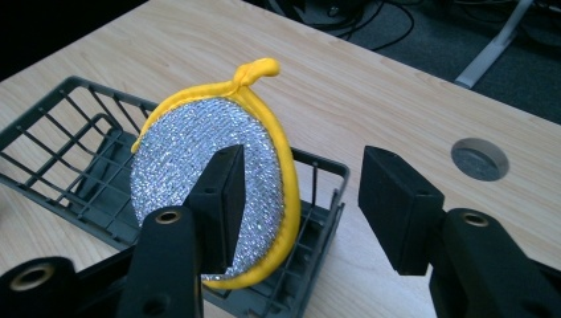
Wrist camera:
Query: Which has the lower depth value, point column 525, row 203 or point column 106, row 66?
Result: point column 525, row 203
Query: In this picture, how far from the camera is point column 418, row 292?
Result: Maybe 21.2 cm.
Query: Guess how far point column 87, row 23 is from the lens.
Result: I'd say 64.5 cm.
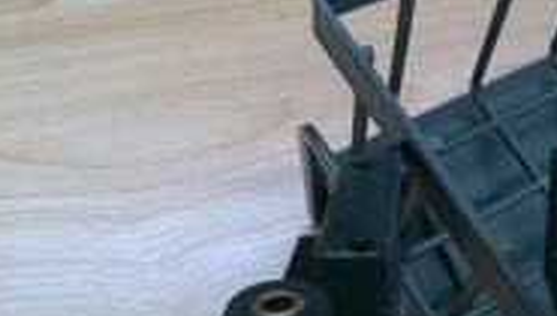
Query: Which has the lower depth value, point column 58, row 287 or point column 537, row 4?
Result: point column 58, row 287
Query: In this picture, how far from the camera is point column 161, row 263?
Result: Maybe 20.1 cm.
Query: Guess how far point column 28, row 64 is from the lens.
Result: I'd say 23.8 cm.
